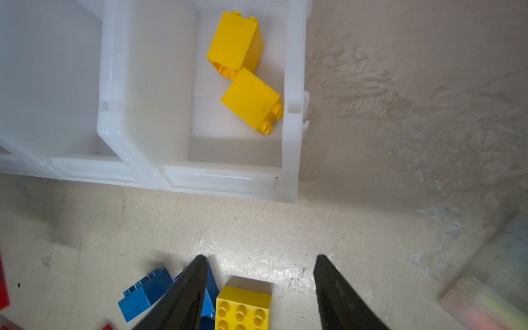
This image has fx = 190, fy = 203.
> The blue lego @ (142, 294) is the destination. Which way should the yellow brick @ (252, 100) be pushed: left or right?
left
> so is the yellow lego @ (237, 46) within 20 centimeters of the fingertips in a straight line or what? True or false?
true
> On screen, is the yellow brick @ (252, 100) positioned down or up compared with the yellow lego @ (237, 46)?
down
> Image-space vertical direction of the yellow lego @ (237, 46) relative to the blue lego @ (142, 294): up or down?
up
